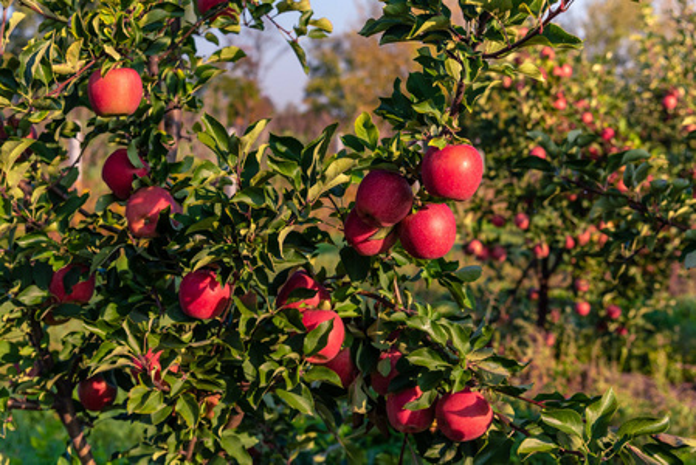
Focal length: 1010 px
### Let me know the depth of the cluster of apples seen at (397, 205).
Close to 1.27 m.

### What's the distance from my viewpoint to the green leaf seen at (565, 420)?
1.26 m or so.

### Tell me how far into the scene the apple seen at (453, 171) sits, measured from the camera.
The camera is 1.24 m from the apple seen at (453, 171).

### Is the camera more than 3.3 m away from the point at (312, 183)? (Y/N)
N

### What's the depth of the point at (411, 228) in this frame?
Around 1.31 m.

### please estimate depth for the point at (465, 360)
The camera is 1.31 m from the point at (465, 360).

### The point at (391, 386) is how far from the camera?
I'd estimate 1.39 m.

